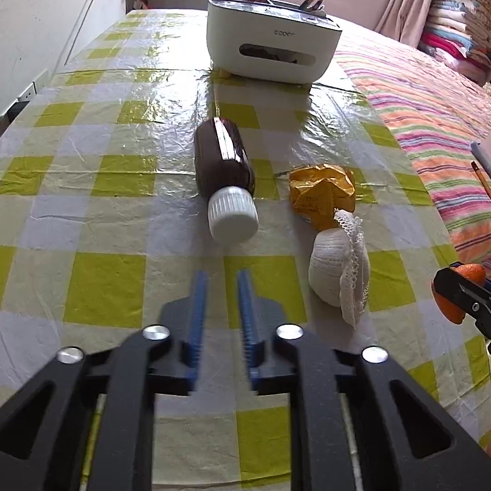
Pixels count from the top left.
Prompt: If the yellow wrapper slid into the bottle @ (223,171), which way would the bottle @ (223,171) get knocked from the camera's view, right or left?
Response: left

Prompt: Which side edge, right or left, could the yellow wrapper reach with the shorter sideways trip?
Response: right

